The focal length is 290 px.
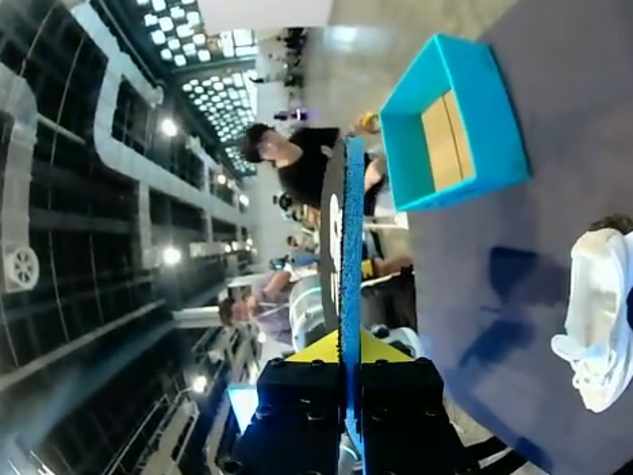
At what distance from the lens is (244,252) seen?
8.265m

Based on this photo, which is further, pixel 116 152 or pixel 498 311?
pixel 116 152

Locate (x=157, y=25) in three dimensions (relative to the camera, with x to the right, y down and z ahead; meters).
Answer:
(-4.003, -4.891, 4.556)

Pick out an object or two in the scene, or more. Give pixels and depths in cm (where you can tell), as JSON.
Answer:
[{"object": "insole", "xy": [352, 233]}, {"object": "open box", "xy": [453, 126], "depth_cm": 61.0}]

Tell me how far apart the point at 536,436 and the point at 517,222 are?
48.8cm

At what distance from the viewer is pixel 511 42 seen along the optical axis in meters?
0.349

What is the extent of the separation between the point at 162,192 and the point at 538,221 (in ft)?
25.011

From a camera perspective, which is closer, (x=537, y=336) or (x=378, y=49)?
(x=537, y=336)

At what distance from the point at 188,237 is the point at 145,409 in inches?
184.27

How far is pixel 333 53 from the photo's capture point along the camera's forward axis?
479.2 centimetres

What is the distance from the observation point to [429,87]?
0.591 metres

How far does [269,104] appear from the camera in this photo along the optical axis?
7.304m

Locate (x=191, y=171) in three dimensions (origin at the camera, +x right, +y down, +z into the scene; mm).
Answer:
(-3759, -1909, 7738)

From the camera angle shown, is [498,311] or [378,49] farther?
[378,49]

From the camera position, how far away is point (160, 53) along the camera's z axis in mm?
5550

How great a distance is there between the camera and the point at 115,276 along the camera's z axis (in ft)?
16.052

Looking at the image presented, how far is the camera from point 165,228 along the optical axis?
21.916 ft

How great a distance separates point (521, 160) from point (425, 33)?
217.2cm
